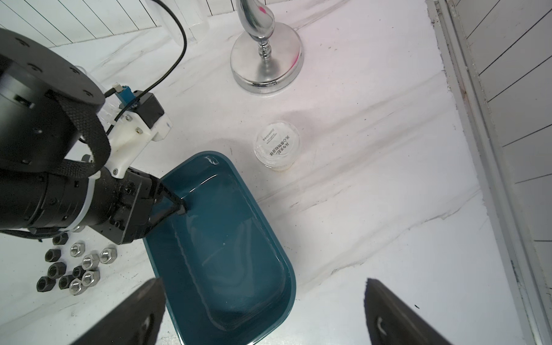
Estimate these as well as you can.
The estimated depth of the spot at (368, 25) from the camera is 0.416 metres.
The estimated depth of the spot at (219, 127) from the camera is 0.393 metres.
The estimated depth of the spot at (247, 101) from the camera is 0.402 metres.
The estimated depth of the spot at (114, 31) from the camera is 0.504 metres.
